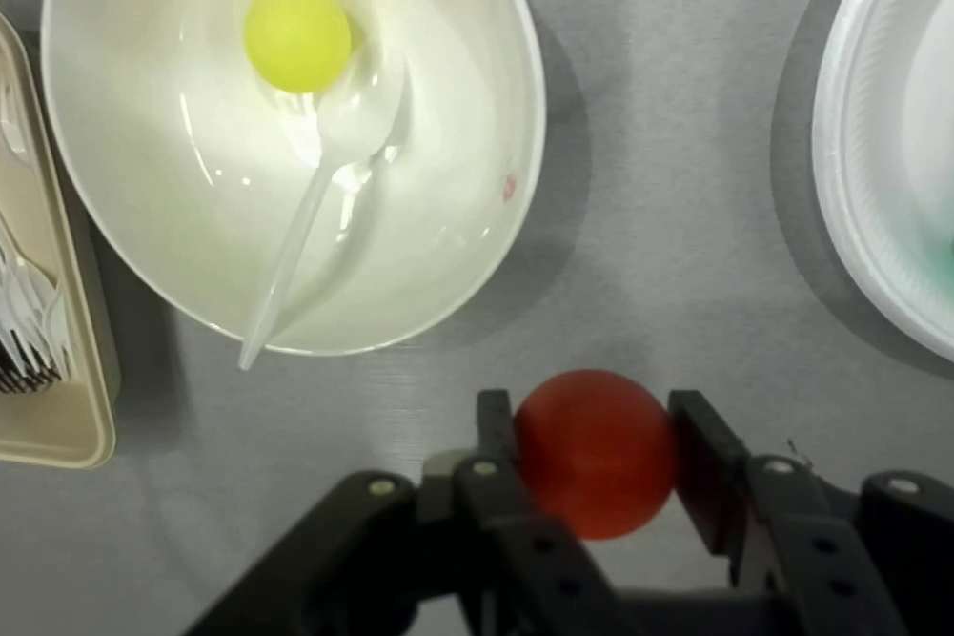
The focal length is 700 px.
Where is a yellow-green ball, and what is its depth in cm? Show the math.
Position in the image: (294, 31)
Endpoints: (245, 46), (350, 46)
Span in pixels = 350 - 245 = 105 px
Actual span ≈ 3.9 cm
Distance from the camera = focal length · actual span / span in pixels = 700 · 3.9 / 105 = 26.0 cm
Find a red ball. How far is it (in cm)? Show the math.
Position in the image: (595, 430)
Endpoints: (587, 370), (607, 538)
Span in pixels = √((607 - 587)² + (538 - 370)²) = 169 px
Actual span ≈ 3.9 cm
Distance from the camera = focal length · actual span / span in pixels = 700 · 3.9 / 169 = 16.2 cm
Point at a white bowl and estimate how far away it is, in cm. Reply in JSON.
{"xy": [189, 146], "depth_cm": 29.1}
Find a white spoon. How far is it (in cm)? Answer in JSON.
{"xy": [362, 98], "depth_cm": 27.9}
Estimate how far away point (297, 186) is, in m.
0.30
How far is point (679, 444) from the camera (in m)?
0.16
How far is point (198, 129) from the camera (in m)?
0.29
